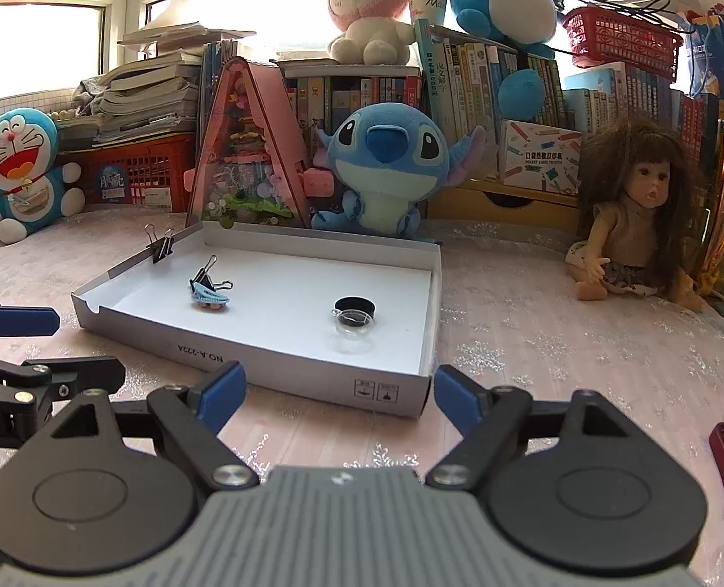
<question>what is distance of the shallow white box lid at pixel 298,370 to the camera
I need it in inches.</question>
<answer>Approximately 8.9 in.</answer>
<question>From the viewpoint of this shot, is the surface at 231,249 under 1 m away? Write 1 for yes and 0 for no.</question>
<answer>1</answer>
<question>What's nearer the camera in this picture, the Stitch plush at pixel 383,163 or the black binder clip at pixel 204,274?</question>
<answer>It's the black binder clip.</answer>
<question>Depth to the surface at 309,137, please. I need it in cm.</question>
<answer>It's roughly 53.4 cm from the lens.</answer>
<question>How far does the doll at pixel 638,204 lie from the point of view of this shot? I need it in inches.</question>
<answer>14.5 in.</answer>
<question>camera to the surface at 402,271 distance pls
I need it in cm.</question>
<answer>That's 41.2 cm.</answer>
